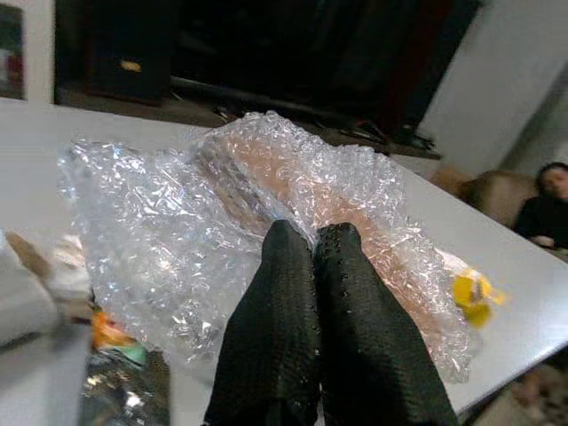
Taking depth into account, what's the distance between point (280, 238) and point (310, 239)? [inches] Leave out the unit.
0.7

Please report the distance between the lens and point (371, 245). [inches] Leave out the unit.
4.7

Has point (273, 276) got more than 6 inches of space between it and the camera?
No.

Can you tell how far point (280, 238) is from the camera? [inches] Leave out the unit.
3.3

